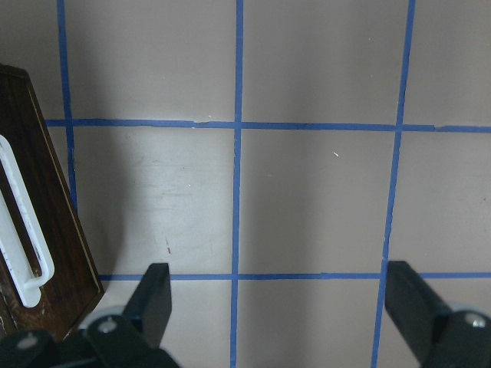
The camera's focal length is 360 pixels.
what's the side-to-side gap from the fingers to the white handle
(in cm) left by 24.6
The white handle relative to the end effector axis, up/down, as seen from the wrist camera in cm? down by 10.9
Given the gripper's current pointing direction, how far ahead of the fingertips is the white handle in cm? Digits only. 18.6
